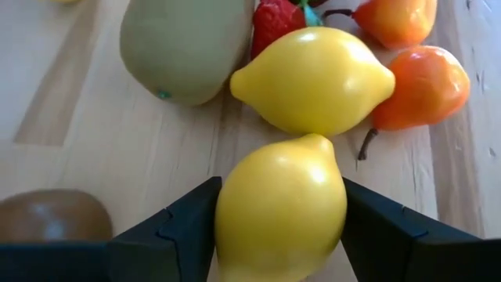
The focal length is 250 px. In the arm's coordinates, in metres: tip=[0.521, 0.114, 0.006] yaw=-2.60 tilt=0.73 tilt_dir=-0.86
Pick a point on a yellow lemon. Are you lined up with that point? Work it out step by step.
Yellow lemon: at (280, 205)
Going straight down, the gripper lands at: (279, 183)
Offset right in the picture ≈ 0.003 m
Offset up in the picture ≈ -0.013 m
Picture right, in the arm's axes = (cos(yaw), sin(yaw)) = (cos(-2.60), sin(-2.60)) = (-0.857, -0.516)
Picture up, in the arm's axes = (-sin(yaw), cos(yaw)) = (0.516, -0.857)
Move = offset right * picture right + offset up * picture up = 0.003 * (-0.857, -0.516) + (-0.013) * (0.516, -0.857) = (-0.009, 0.010) m
New position = tip + move = (0.521, 0.114) + (-0.009, 0.010) = (0.512, 0.124) m
Length of the move = sqrt((-0.009)^2 + 0.010^2) = 0.013 m
Lined up (within 0.02 m)? 0.013 < 0.02, so yes
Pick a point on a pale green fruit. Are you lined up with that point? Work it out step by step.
Pale green fruit: at (185, 47)
Going straight down, the gripper lands at: (279, 183)
Offset right in the picture ≈ -0.031 m
Offset up in the picture ≈ 0.047 m
Picture right, in the arm's axes = (cos(yaw), sin(yaw)) = (cos(-2.60), sin(-2.60)) = (-0.857, -0.516)
Picture up, in the arm's axes = (-sin(yaw), cos(yaw)) = (0.516, -0.857)
Move = offset right * picture right + offset up * picture up = -0.031 * (-0.857, -0.516) + 0.047 * (0.516, -0.857) = (0.051, -0.024) m
New position = tip + move = (0.521, 0.114) + (0.051, -0.024) = (0.572, 0.090) m
Length of the move = sqrt(0.051^2 + (-0.024)^2) = 0.056 m
Lined up (within 0.02 m)? 0.056 >= 0.02, so no
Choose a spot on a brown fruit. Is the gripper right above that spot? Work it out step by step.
Brown fruit: at (51, 215)
Going straight down, the gripper lands at: (279, 183)
Offset right in the picture ≈ -0.087 m
Offset up in the picture ≈ -0.014 m
Picture right, in the arm's axes = (cos(yaw), sin(yaw)) = (cos(-2.60), sin(-2.60)) = (-0.857, -0.516)
Picture up, in the arm's axes = (-sin(yaw), cos(yaw)) = (0.516, -0.857)
Move = offset right * picture right + offset up * picture up = -0.087 * (-0.857, -0.516) + (-0.014) * (0.516, -0.857) = (0.067, 0.057) m
New position = tip + move = (0.521, 0.114) + (0.067, 0.057) = (0.588, 0.171) m
Length of the move = sqrt(0.067^2 + 0.057^2) = 0.088 m
Lined up (within 0.02 m)? 0.088 >= 0.02, so no
